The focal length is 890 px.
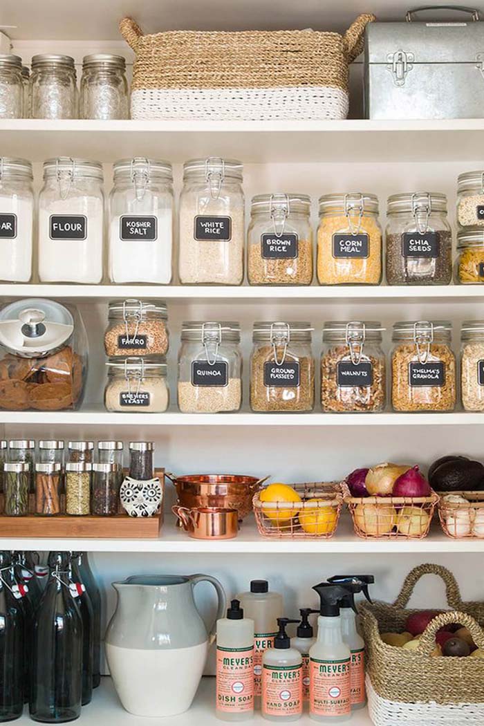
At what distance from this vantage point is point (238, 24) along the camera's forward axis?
2.03 m

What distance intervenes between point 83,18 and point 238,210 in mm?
572

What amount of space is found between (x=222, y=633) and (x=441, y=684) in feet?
1.47

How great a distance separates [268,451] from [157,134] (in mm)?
775

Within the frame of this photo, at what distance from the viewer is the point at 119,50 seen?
213 cm

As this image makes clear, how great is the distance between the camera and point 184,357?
1897 millimetres

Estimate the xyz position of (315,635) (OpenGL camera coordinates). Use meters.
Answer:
(0.17, -0.65, -2.12)

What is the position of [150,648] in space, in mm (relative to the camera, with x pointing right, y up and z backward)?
(-188, -587, -1834)

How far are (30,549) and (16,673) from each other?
0.26 m

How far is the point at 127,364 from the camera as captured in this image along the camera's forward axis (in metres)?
1.87

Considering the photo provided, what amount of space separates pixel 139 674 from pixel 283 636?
1.00ft

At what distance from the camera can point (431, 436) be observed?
6.96ft

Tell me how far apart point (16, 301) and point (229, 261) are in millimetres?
471

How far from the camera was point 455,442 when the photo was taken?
2123 millimetres

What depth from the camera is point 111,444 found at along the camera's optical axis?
190 centimetres

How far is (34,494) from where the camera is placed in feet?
6.30

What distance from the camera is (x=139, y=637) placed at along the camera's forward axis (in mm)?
1850

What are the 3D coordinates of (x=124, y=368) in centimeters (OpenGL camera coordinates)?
(-25, -1, -187)
